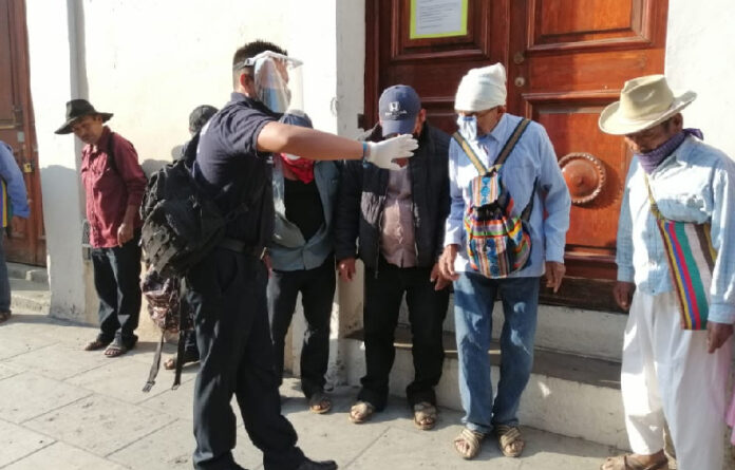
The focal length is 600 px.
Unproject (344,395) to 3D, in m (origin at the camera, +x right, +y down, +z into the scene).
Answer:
(-0.15, 1.03, 3.88)

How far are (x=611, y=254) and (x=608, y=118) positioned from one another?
1.09m

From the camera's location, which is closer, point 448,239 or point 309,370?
point 448,239

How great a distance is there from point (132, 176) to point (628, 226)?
3.50m

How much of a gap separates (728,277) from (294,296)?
89.7 inches

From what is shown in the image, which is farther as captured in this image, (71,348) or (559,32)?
(71,348)

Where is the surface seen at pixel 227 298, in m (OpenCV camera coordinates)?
(-0.61, 0.28, 2.63)

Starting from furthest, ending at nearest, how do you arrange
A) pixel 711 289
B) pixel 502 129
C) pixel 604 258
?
pixel 604 258, pixel 502 129, pixel 711 289

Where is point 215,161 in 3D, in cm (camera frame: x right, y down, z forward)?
(-63, -31, 251)

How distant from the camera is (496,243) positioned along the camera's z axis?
2.87m

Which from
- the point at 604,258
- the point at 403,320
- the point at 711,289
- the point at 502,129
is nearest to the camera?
the point at 711,289

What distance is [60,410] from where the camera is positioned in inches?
147

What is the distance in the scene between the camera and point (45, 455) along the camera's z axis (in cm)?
318

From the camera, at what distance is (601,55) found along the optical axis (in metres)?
3.43

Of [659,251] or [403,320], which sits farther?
[403,320]

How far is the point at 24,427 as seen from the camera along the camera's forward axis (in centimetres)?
351

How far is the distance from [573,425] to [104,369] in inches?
129

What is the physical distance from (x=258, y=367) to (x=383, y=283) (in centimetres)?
96

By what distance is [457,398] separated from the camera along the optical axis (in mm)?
3588

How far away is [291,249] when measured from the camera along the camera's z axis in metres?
3.54

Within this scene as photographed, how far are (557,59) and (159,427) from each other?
317cm

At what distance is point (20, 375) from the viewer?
430 centimetres

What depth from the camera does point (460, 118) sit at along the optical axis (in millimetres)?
3035
